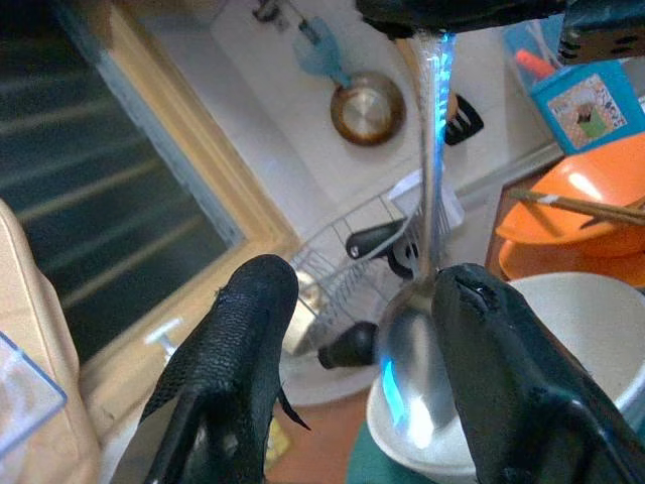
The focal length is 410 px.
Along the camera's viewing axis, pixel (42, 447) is 0.383 m out.
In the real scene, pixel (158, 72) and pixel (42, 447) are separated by 0.611 m, point to point.
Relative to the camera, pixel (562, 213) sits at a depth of 0.423 m.
